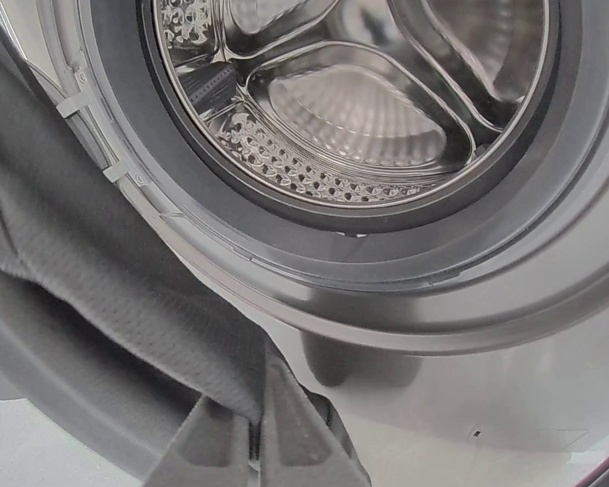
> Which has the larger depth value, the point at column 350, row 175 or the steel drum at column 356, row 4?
point at column 350, row 175
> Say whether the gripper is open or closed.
Nearly closed, pinching dark fabric.
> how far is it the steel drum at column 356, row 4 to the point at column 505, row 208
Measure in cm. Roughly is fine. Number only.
32
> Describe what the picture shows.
A gripper holds a piece of dark grey fabric in front of an open front-loading washing machine with a shiny metal drum.
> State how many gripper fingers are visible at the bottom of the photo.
There are two gripper fingers visible.
